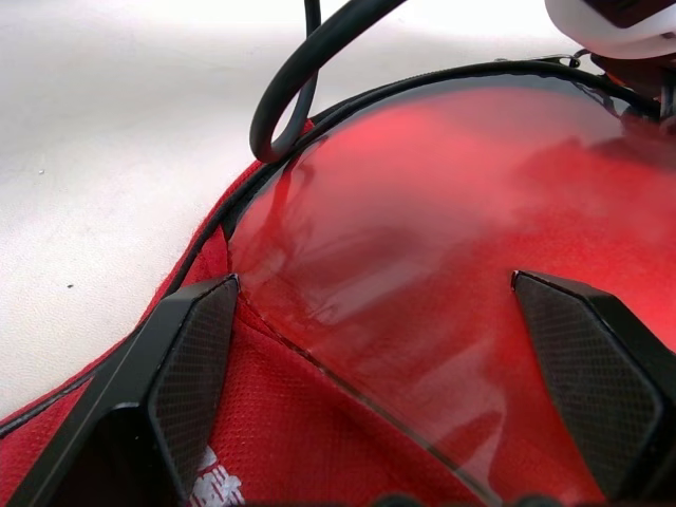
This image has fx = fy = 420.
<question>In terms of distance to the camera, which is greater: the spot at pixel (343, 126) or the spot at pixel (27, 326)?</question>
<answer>The spot at pixel (343, 126).</answer>
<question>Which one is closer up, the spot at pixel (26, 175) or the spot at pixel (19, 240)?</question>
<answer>The spot at pixel (19, 240).</answer>
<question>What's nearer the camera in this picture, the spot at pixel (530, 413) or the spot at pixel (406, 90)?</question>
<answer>The spot at pixel (530, 413).</answer>
